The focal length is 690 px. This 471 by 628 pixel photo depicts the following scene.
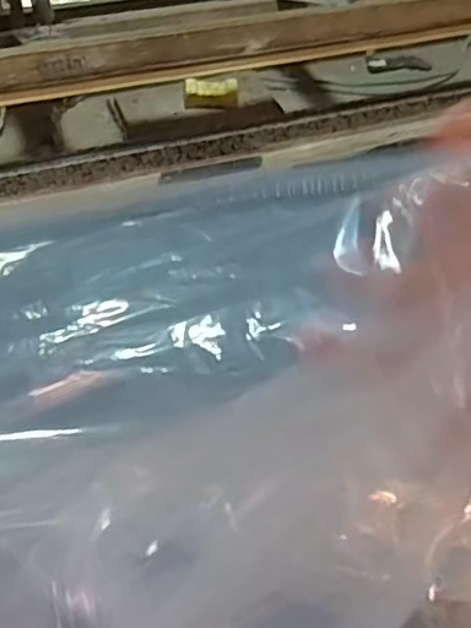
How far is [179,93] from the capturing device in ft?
2.015

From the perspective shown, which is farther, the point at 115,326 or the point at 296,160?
the point at 296,160

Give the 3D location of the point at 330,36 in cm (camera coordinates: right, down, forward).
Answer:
(8.0, -23.2, 56.2)

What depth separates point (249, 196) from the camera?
1.914ft

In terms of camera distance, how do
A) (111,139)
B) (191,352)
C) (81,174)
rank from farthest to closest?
1. (111,139)
2. (81,174)
3. (191,352)

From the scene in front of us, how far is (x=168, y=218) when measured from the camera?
55.4 cm

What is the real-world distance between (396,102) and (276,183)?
15.3 centimetres

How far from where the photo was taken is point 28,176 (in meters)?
0.537

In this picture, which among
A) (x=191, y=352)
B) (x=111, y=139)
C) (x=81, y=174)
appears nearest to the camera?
(x=191, y=352)

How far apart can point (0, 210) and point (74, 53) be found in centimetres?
14.2

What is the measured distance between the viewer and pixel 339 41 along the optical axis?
1.859ft

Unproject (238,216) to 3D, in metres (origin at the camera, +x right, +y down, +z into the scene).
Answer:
(0.002, -0.081, 0.567)

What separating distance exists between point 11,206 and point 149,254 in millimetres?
125

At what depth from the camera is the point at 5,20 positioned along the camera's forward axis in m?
0.602

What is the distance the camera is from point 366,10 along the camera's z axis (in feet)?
1.868

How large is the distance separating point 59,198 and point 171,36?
0.159 meters

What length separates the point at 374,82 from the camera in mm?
708

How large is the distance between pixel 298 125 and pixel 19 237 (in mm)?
270

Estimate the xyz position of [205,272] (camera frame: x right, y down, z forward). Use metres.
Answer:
(-0.023, -0.032, 0.523)

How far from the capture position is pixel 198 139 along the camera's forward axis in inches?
22.88

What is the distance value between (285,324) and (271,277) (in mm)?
47

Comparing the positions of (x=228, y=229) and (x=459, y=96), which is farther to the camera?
(x=459, y=96)

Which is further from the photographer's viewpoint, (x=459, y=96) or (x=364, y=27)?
(x=459, y=96)
